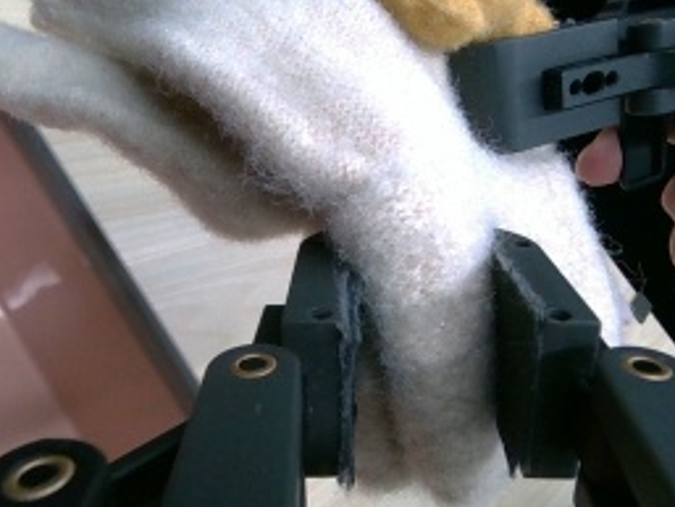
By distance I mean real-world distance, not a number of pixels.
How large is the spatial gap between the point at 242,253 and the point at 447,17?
23.9 cm

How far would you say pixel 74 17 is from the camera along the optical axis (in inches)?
3.79

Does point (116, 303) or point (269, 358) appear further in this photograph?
point (116, 303)

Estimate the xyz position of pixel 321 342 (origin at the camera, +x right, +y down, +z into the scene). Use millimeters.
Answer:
(-2, 12, 74)

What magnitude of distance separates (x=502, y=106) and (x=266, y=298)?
231 millimetres

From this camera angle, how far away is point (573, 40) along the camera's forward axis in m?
0.118

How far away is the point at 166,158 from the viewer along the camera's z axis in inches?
3.68

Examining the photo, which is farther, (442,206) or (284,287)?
(284,287)

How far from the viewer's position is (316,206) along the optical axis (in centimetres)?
9.2

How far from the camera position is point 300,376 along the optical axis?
68mm

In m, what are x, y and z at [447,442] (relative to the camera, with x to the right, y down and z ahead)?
(0.017, 0.030, 0.089)

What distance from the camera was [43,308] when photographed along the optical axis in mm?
228

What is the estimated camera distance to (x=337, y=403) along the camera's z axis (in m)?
0.076

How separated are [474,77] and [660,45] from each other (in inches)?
1.62

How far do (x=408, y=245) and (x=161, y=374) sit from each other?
0.420ft

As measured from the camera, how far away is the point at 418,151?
0.090m

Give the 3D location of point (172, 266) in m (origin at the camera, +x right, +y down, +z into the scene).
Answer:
(-0.087, 0.007, 0.307)

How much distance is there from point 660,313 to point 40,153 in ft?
2.068

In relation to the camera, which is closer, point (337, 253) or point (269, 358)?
point (269, 358)

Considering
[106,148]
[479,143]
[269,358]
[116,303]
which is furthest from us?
[106,148]

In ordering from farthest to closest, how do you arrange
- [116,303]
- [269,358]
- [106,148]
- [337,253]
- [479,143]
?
[106,148] → [116,303] → [479,143] → [337,253] → [269,358]

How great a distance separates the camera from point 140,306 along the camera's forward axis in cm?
18.7

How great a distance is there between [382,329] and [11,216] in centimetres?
18.8
